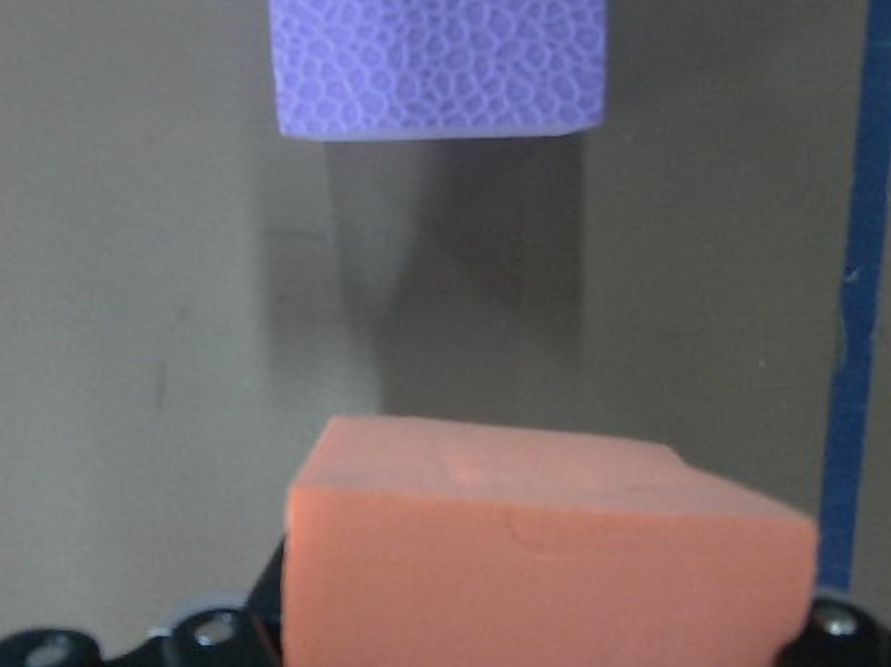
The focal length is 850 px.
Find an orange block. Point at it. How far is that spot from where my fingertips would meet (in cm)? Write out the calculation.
Where the fingertips would meet: at (497, 538), depth ≈ 15.9 cm
Orange block: at (513, 598), depth ≈ 9.1 cm
Forward = object depth − fingertip depth = 9.1 − 15.9 = -6.8 cm
Right of the fingertips ≈ -0.3 cm
Down from the fingertips ≈ -1.0 cm
Total distance = √(forward² + right² + down²) = √((-6.8)² + (-0.3)² + (-1.0)²) = 6.9 cm
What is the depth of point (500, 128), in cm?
15.1
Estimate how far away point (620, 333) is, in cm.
22.0
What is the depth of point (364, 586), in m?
0.09
